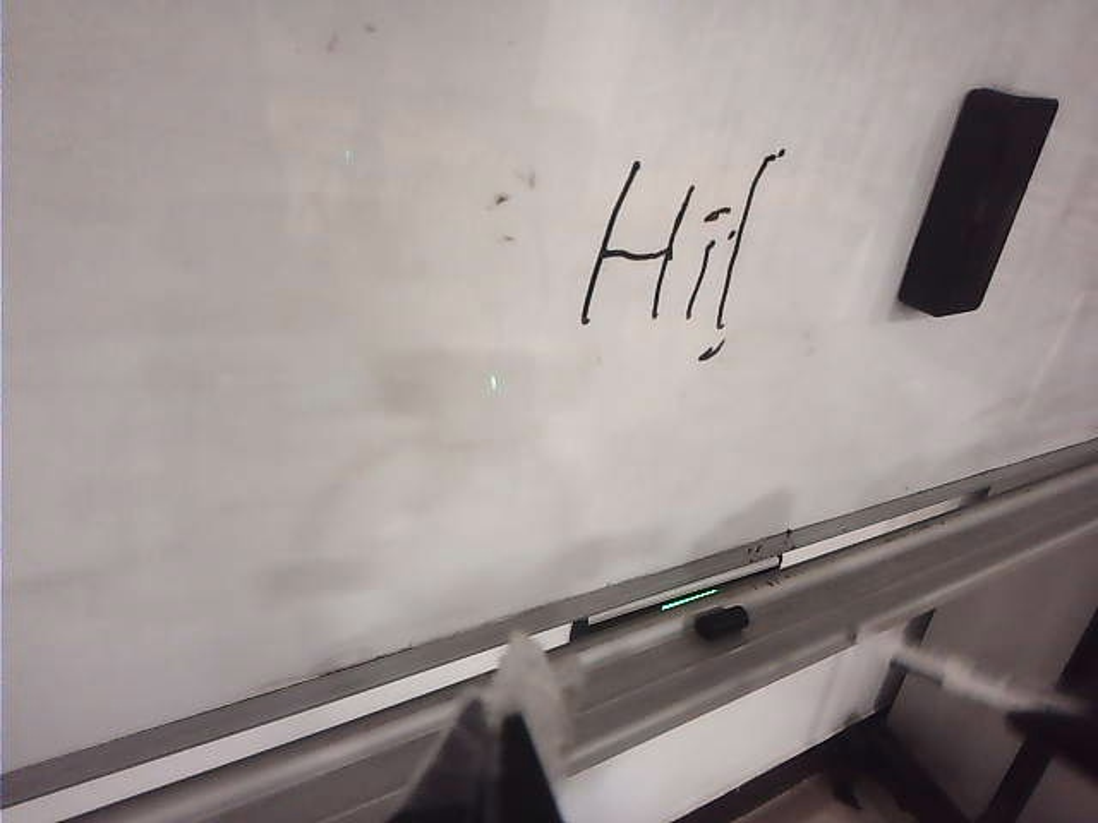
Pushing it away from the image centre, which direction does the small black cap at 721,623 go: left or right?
right
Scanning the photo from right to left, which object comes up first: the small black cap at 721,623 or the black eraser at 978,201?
the black eraser
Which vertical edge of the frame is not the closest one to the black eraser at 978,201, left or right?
left
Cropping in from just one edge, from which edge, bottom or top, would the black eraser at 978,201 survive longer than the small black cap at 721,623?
bottom
